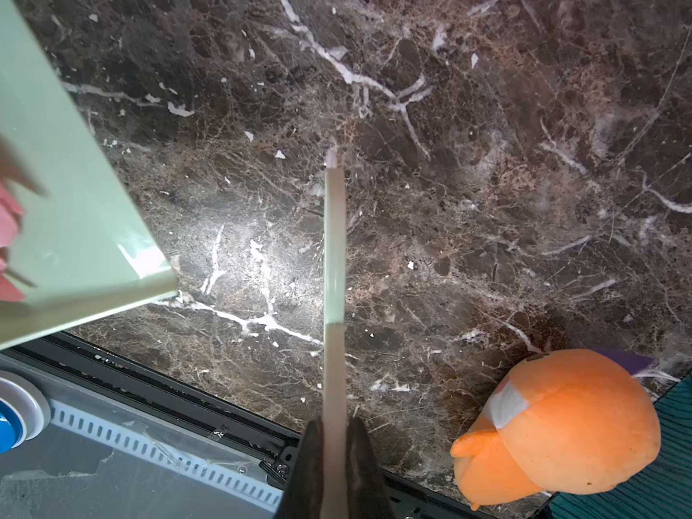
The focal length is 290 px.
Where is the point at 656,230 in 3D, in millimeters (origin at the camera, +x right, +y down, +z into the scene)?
(274, -24, 274)

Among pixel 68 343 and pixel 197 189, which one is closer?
pixel 197 189

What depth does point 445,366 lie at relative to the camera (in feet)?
1.028

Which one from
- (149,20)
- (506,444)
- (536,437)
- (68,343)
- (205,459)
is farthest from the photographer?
(205,459)

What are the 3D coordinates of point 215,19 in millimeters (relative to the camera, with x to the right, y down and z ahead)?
(-98, -166, 217)

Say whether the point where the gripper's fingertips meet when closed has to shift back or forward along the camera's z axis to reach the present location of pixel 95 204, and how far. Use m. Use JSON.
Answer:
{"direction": "forward", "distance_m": 0.035}

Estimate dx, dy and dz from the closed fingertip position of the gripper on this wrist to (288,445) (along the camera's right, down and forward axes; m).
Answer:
(-0.063, 0.154, 0.246)

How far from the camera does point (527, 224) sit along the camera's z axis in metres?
0.270

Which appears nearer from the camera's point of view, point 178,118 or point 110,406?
point 178,118

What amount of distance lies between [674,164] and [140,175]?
451 mm

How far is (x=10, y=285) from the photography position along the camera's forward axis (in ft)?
0.457

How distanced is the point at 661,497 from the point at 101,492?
68.8 centimetres

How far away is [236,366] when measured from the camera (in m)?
0.308

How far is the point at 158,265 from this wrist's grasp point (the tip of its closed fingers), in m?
0.112

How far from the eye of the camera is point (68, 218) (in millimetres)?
129

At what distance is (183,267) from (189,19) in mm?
188

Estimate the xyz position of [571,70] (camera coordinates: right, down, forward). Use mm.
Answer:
(170, -134, 235)

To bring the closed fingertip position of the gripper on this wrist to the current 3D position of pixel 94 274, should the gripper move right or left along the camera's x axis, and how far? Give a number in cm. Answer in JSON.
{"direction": "left", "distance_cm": 12.1}

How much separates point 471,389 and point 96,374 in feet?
1.372

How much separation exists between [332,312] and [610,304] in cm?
33.0

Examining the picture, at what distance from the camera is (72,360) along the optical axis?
301mm

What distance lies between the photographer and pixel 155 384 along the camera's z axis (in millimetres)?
315

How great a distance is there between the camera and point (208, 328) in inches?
11.57

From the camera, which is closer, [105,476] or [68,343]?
[68,343]

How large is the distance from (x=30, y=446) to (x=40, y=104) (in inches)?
17.46

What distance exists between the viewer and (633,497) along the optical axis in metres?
0.363

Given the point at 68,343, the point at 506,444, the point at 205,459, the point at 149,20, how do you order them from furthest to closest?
the point at 205,459, the point at 68,343, the point at 506,444, the point at 149,20
